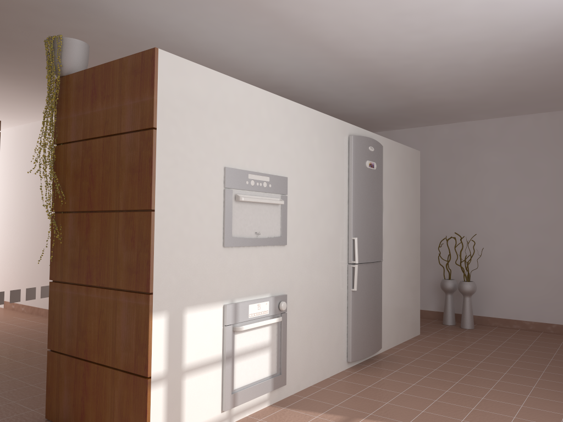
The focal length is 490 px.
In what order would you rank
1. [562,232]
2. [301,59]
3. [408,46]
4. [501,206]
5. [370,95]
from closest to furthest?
[408,46] → [301,59] → [370,95] → [562,232] → [501,206]

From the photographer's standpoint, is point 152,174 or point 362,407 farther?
point 362,407

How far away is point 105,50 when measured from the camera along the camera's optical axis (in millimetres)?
3797

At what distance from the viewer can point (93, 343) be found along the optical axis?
258 cm

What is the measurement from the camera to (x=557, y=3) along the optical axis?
2940 mm

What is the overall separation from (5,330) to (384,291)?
13.2ft

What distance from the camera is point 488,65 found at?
4035mm

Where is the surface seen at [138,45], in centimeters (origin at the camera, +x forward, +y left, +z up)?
(370, 108, 125)

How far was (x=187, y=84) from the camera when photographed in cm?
255

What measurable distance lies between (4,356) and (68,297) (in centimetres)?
201

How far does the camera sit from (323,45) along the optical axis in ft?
12.0

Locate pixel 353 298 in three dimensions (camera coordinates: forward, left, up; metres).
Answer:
(3.95, -0.59, -0.71)

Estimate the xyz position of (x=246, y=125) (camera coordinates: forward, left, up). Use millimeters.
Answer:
(2942, 211, 516)

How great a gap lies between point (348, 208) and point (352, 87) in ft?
4.52

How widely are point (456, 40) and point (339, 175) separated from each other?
4.22 feet

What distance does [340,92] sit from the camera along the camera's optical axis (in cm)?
488

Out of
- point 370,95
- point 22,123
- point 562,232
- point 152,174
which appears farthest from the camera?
point 22,123

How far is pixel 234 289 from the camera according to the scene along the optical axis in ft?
9.30

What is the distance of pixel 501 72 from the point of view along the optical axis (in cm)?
421

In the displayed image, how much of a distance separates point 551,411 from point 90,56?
13.7 ft

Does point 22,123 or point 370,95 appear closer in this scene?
point 370,95

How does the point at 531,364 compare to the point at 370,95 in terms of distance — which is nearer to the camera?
the point at 531,364

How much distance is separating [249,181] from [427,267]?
4069 millimetres
